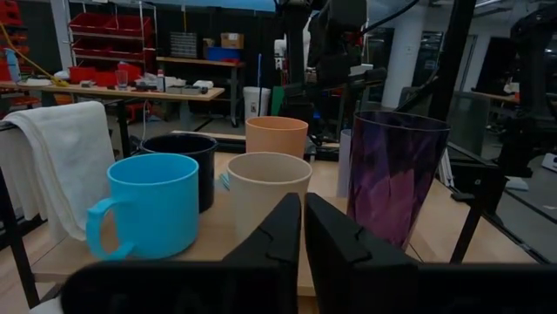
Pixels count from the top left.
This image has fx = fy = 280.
[request] does the gripper need to shift left to line up with the handle at (97,212)
[reply] yes
[request] The gripper needs to line up with the orange cup; what side-to-side move does that take? Answer in a sentence.
[reply] The left/right gap between the gripper fingers and the orange cup measures 16 millimeters to the left.
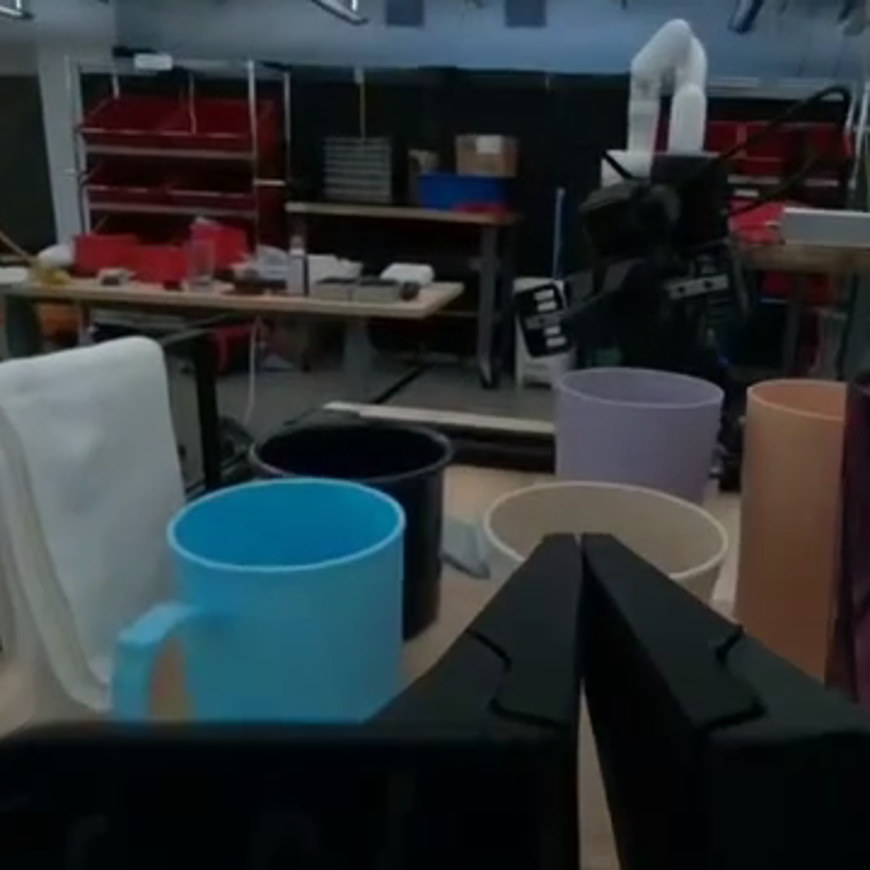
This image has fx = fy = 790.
[request] does the gripper need to shift left to line up with the orange cup
[reply] no
[request] The gripper needs to line up with the light blue mug; what side-to-side move does that take? Answer in a sentence.
[reply] The left/right gap between the gripper fingers and the light blue mug measures 91 millimeters to the left.
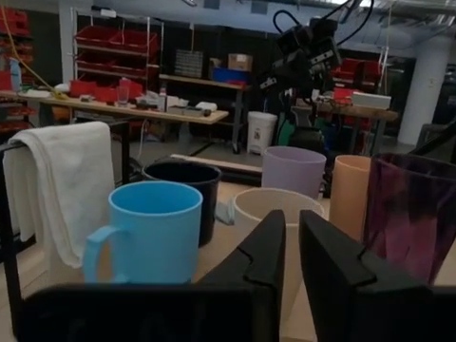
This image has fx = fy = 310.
[request] does the gripper need to shift left to line up with the light blue mug
[reply] yes
[request] The gripper needs to line up with the orange cup; what side-to-side move does that take? Answer in a sentence.
[reply] The left/right gap between the gripper fingers and the orange cup measures 90 millimeters to the right.
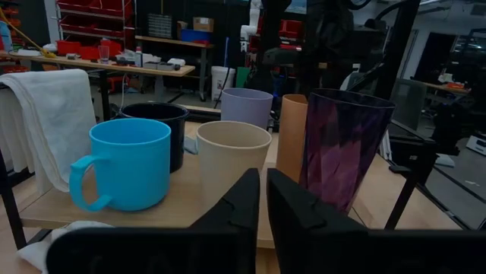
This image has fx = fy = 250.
[request] does the gripper need to shift left to line up with the light blue mug
[reply] yes
[request] The gripper needs to line up with the handle at (80,166); what side-to-side move does that take? Answer in a sentence.
[reply] The left/right gap between the gripper fingers and the handle at (80,166) measures 164 millimeters to the left.
